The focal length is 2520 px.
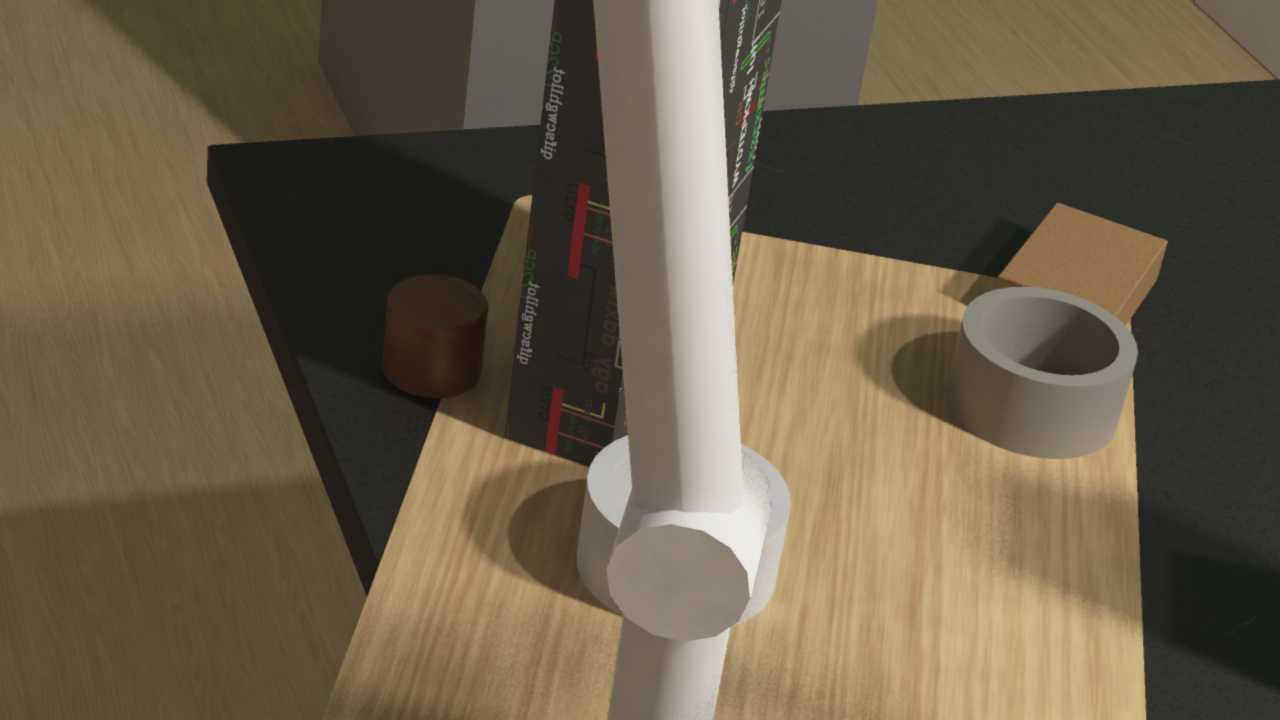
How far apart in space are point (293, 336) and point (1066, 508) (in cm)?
42.3

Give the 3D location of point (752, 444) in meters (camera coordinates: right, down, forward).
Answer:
(0.059, 0.045, 1.331)

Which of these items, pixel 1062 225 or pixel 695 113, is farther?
pixel 1062 225

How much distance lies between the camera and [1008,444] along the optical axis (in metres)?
1.353

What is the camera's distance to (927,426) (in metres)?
1.364

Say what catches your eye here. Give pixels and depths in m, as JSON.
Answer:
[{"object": "box", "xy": [1088, 260], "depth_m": 1.475}]

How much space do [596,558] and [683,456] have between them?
11.89 inches

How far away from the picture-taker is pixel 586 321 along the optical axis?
1.250m

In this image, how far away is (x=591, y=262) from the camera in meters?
1.232

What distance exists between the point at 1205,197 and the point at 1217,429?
0.266 metres

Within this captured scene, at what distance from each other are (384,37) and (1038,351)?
1418 mm

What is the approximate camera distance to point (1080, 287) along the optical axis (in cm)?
144.8

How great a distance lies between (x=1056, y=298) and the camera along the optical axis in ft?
4.587

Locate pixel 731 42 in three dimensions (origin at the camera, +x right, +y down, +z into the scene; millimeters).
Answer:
(46, -159, 1261)

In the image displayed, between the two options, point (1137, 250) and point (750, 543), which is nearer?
point (750, 543)

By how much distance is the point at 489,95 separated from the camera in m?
2.437

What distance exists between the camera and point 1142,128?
5.534 feet
